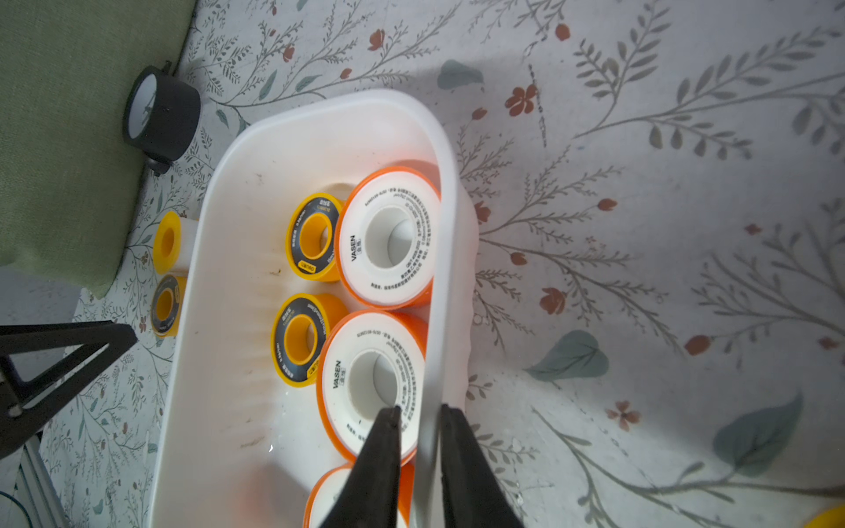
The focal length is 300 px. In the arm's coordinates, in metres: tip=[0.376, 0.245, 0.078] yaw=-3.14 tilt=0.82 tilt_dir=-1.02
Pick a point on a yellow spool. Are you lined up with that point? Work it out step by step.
Yellow spool: pixel (309, 251)
Where the gripper would land, going straight down: (420, 426)
Error right in the picture ≈ -0.100 m
Error up in the picture ≈ 0.072 m
Picture right, in the arm's axes = (cos(yaw), sin(yaw)) = (cos(-3.14), sin(-3.14)) = (-1.000, -0.002)
Picture up, in the arm's axes = (-sin(yaw), cos(yaw)) = (0.002, -1.000)
Move = error right × picture right + error up × picture up = -0.100 × (-1.000, -0.002) + 0.072 × (0.002, -1.000) = (0.100, -0.072) m
Target = tip + move = (0.376, 0.245) + (0.100, -0.072) = (0.476, 0.173) m
Length of the move = √(0.100² + (-0.072)²) = 0.123 m
Lined up (within 0.02 m)? 0.123 ≥ 0.02, so no
